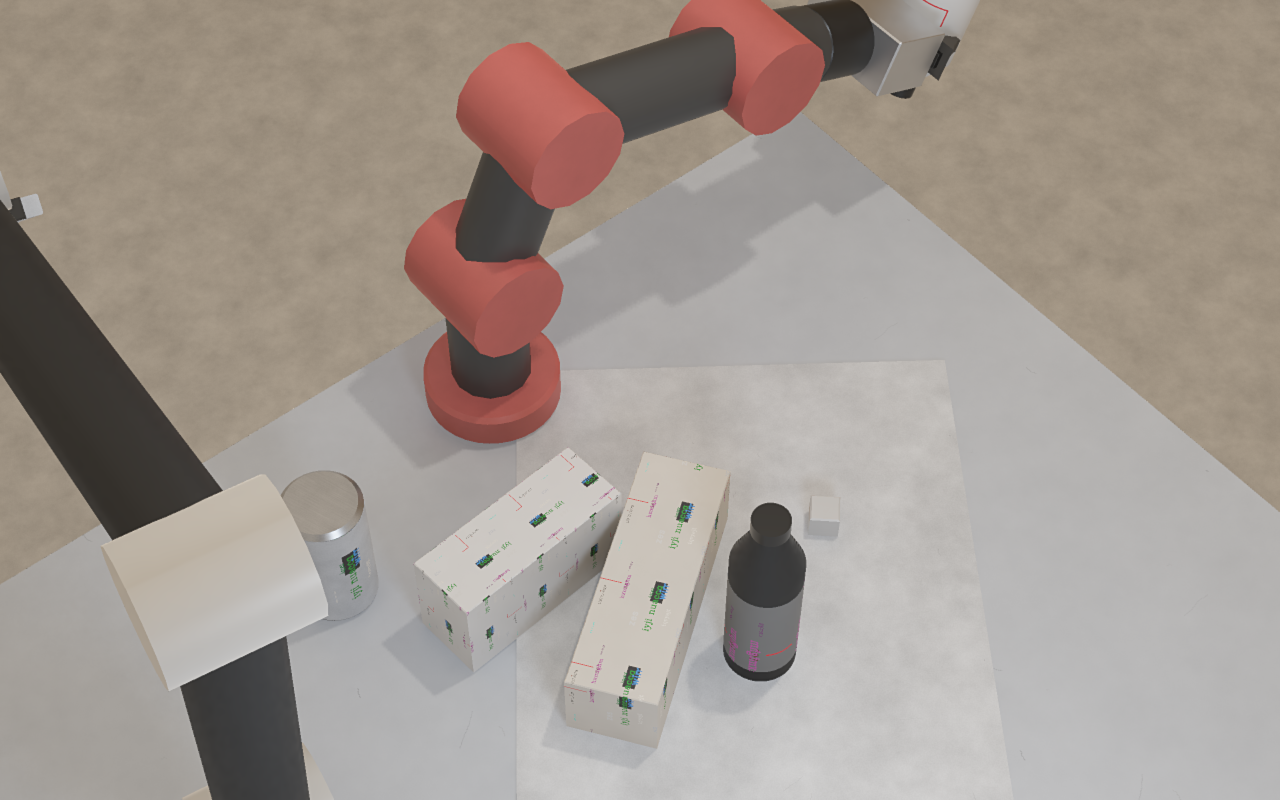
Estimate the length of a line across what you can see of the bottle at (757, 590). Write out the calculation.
True size ≈ 5.5 cm
Endpoints: (727, 588), (802, 595)
Size in pixels = sqrt((802 - 727)^2 + (595 - 588)^2) = 75 px
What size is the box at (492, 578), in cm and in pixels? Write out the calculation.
True size ≈ 18.2 cm
Endpoints: (429, 629), (611, 485)
Size in pixels = sqrt((611 - 429)^2 + (629 - 485)^2) = 232 px
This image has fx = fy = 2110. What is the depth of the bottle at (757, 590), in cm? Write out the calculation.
Distance = focal length * true size / size in pixels = 2110 * 5.5 / 75 = 154.7 cm
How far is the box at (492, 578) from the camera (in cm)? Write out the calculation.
Distance = focal length * true size / size in pixels = 2110 * 18.2 / 232 = 165.5 cm
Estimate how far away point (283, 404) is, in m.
2.97
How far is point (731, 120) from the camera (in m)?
3.31
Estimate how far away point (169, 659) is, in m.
1.01
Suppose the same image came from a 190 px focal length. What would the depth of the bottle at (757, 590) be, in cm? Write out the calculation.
Distance = focal length * true size / size in pixels = 190 * 5.5 / 75 = 13.9 cm
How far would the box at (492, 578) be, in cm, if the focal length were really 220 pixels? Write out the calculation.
Distance = focal length * true size / size in pixels = 220 * 18.2 / 232 = 17.3 cm
